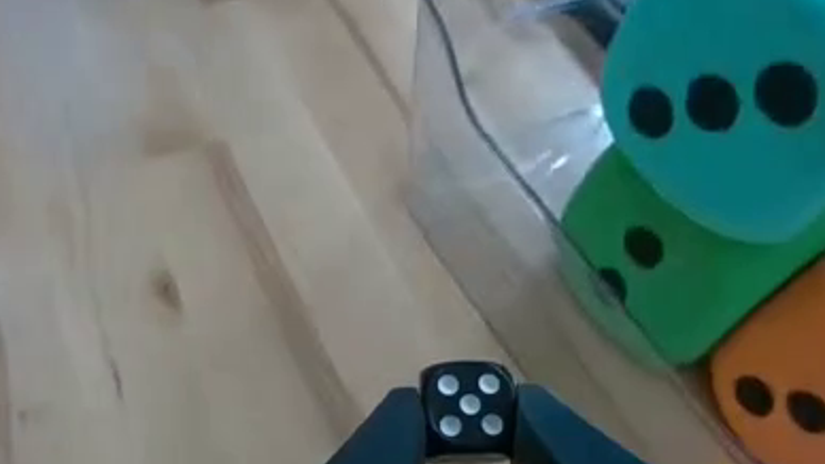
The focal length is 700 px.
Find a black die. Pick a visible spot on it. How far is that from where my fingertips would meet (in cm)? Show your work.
Where the fingertips would meet: at (478, 430), depth ≈ 10.9 cm
Black die: at (466, 386), depth ≈ 10.4 cm
Ahead = object depth - fingertip depth = 10.4 - 10.9 = -0.5 cm
Right of the fingertips ≈ -0.2 cm
Down from the fingertips ≈ -0.7 cm
Total distance = √(ahead² + right² + down²) = √((-0.5)² + (-0.2)² + (-0.7)²) = 0.9 cm
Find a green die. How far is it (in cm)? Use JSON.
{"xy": [687, 277], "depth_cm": 24.5}
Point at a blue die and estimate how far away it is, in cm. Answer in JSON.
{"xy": [802, 35], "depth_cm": 16.8}
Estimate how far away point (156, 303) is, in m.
0.272
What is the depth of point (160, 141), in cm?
31.4
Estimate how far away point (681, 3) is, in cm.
18.9
